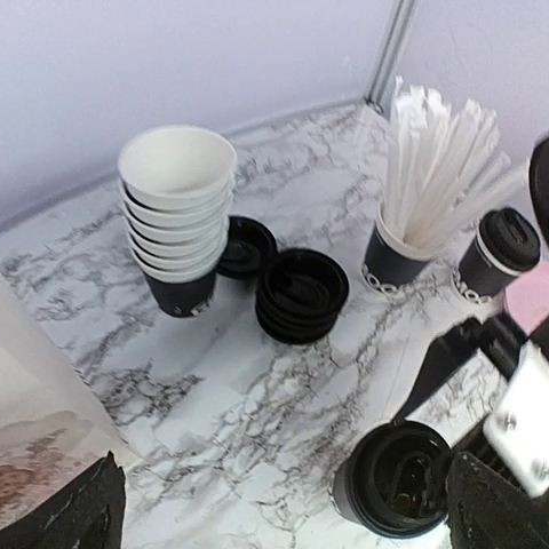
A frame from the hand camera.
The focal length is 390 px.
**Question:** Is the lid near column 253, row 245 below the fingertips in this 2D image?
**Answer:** no

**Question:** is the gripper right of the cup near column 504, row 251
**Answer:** no

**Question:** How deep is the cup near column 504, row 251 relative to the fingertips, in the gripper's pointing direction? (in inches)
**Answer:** approximately 11.9 in

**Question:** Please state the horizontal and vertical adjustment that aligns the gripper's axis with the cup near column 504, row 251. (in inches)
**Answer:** right 9.8 in, then down 1.6 in

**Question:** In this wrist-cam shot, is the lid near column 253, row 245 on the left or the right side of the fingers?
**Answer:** left

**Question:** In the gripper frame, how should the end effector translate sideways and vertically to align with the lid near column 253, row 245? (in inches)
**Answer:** left 1.5 in, then down 2.7 in

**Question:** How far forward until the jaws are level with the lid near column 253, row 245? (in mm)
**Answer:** approximately 388 mm

